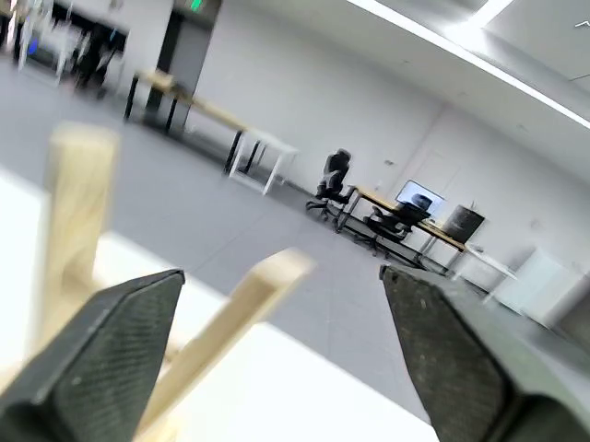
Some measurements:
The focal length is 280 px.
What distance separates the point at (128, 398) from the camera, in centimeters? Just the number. 6.8
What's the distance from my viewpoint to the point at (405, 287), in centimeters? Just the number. 8.3
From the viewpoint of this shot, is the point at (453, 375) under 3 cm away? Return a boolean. false
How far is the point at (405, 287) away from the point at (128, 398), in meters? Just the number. 0.079
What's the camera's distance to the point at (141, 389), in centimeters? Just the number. 7.4
